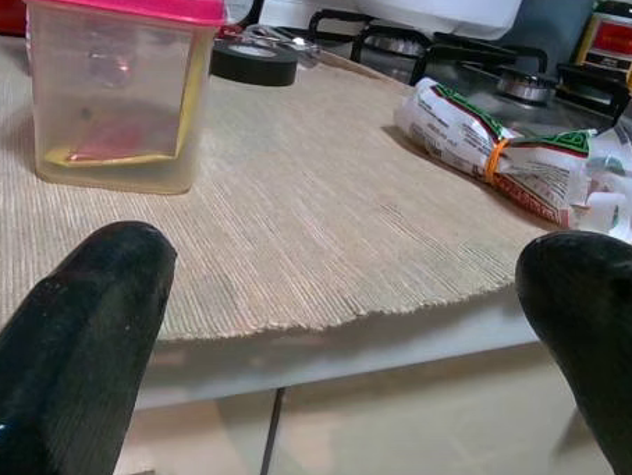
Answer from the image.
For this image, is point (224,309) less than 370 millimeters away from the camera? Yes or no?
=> Yes
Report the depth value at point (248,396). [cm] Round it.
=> Approx. 20 centimeters
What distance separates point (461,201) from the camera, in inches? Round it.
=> Approx. 10 inches
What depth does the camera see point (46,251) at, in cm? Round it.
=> Approx. 16 centimeters
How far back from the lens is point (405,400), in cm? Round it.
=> Approx. 25 centimeters
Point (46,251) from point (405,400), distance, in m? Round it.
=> Approx. 0.16 meters
